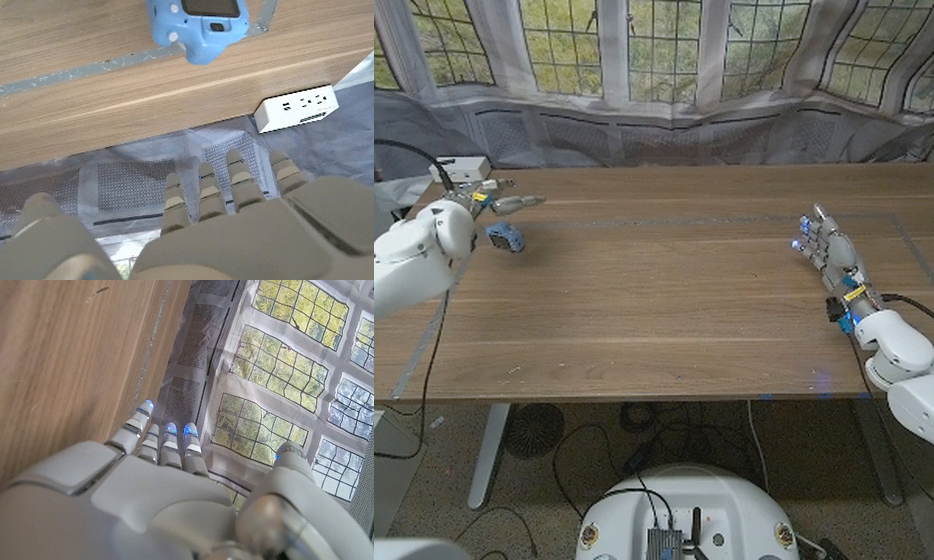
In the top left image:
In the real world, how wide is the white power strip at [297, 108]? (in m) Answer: 0.064 metres
